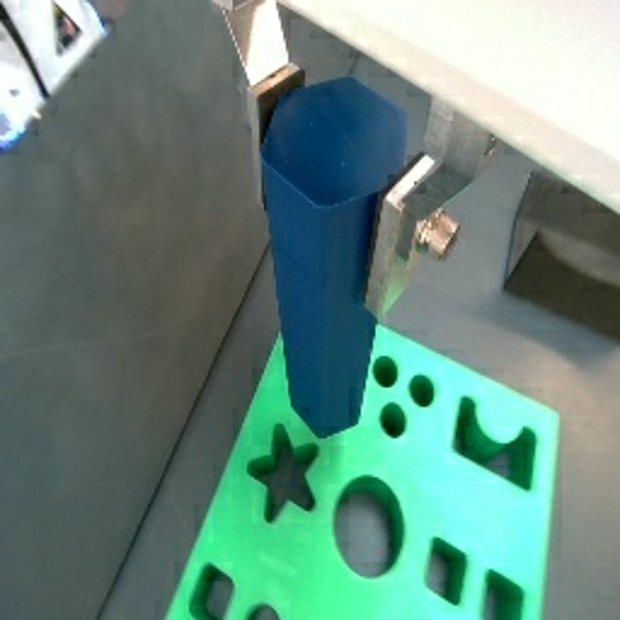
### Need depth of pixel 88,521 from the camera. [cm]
29.3cm

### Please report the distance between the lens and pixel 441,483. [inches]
11.2in

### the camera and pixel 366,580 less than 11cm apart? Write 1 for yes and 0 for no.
0

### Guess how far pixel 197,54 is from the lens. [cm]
36.5cm

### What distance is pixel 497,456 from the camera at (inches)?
13.1in

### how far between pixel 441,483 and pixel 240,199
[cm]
27.4cm

